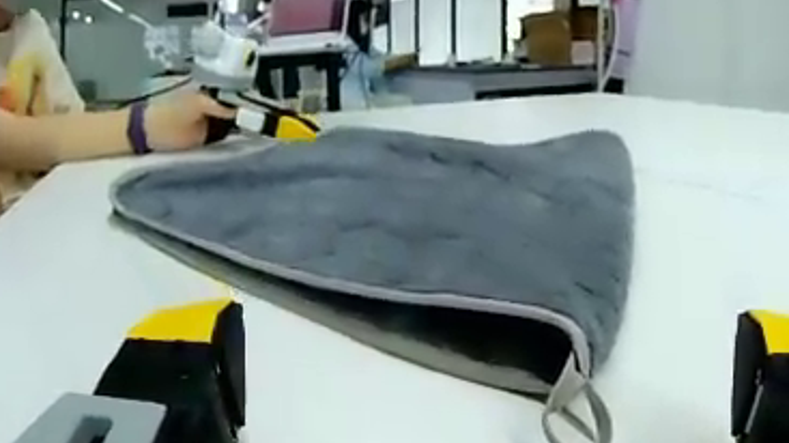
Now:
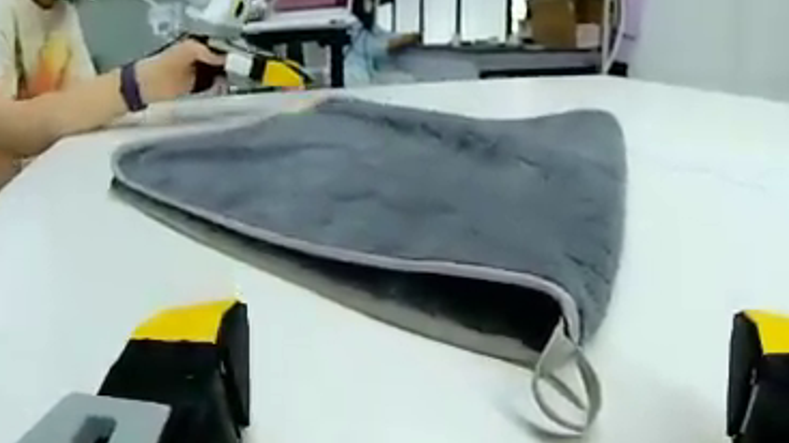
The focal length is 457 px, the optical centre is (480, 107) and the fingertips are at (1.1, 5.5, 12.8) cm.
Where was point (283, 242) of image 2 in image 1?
[287, 274]
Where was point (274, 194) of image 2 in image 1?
[277, 224]
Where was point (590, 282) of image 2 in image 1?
[599, 312]
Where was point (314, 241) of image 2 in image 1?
[319, 273]
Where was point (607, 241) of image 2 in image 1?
[616, 269]
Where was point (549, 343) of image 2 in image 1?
[560, 378]
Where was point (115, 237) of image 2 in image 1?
[113, 266]
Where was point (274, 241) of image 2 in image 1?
[277, 273]
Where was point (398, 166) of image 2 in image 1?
[403, 194]
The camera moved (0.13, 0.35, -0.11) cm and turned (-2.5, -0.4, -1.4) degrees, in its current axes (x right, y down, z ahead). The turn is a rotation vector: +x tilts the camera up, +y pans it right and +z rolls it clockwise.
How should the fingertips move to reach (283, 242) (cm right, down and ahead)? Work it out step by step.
Match in image 1: (287, 274)
Lens distortion: too large to triangulate
Estimated depth ~ 18.4 cm
Right of the camera ~ -8.8 cm
Down from the camera ~ 6.0 cm
Offset = (right, down, depth) - fingertips = (-8.8, 6.0, 18.4) - (1.1, 5.5, 12.8) = (-9.9, 0.5, 5.6) cm
Between the fingers? no
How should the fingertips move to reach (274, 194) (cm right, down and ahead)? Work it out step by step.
Match in image 1: (277, 224)
Lens distortion: too large to triangulate
Estimated depth ~ 23.0 cm
Right of the camera ~ -11.4 cm
Down from the camera ~ 4.8 cm
Offset = (right, down, depth) - fingertips = (-11.4, 4.8, 23.0) - (1.1, 5.5, 12.8) = (-12.5, -0.7, 10.2) cm
Between the fingers? no
